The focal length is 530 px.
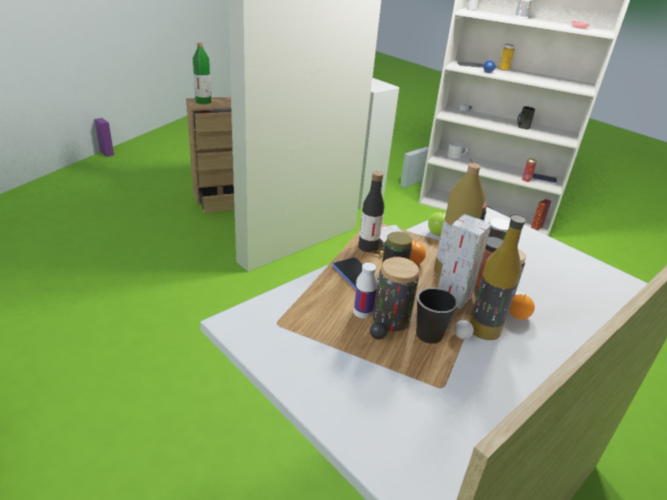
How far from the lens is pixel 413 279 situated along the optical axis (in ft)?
3.726

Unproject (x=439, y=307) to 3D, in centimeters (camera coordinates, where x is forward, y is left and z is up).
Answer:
(120.2, -24.3, -13.1)

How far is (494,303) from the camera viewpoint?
1147 mm

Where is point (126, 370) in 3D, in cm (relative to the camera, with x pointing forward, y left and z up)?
(201.7, 78.3, -45.7)

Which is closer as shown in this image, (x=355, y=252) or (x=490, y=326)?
(x=490, y=326)

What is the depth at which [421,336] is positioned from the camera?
3.877 feet

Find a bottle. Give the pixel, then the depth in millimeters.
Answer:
(365, 292), 1198 millimeters

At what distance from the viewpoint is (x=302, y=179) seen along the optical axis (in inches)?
101.04

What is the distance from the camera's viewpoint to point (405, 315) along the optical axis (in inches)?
46.55

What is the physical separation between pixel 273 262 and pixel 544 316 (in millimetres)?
1629

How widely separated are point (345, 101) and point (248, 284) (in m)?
0.992

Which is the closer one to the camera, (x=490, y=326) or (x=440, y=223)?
(x=490, y=326)

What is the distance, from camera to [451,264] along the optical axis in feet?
4.131

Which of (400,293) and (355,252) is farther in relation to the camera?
(355,252)

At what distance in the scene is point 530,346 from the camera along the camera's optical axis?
1197 mm

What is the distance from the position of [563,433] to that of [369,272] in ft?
1.631

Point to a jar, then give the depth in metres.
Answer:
[396,293], 1.141 metres

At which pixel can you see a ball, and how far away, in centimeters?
(464,329), 117.7 centimeters

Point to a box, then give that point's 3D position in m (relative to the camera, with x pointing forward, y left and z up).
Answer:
(464, 257), at (1.229, -0.307, -0.017)

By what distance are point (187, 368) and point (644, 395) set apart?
1.824m

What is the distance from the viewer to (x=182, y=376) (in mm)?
2010
